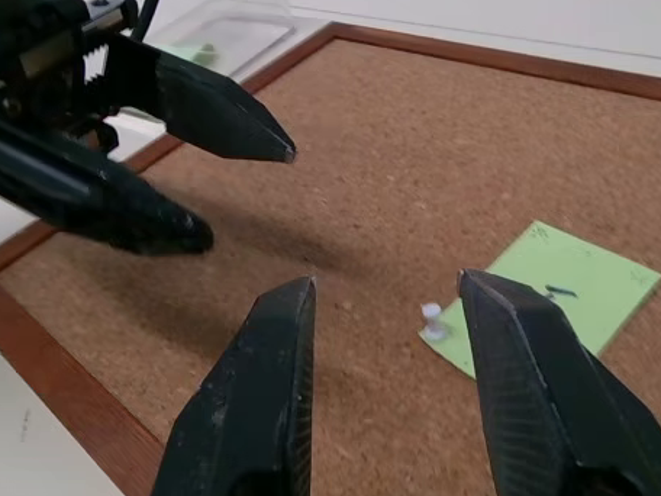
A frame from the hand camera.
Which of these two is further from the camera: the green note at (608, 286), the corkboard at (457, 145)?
The corkboard, I'd say.

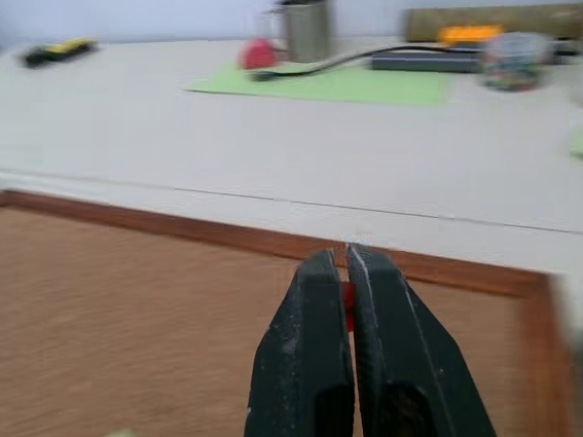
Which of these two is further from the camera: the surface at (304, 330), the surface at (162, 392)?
The surface at (162, 392), I'd say.

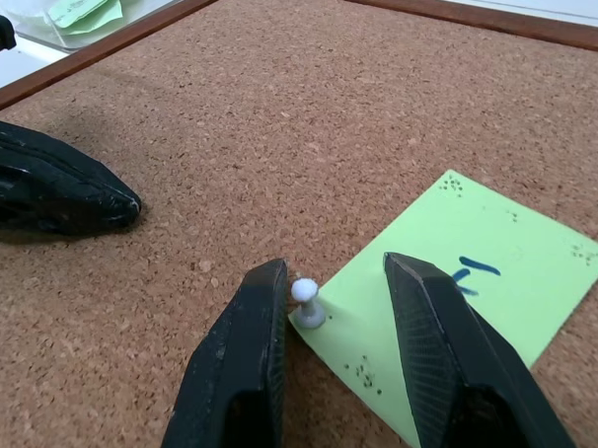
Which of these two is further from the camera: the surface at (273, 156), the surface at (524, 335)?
The surface at (273, 156), I'd say.

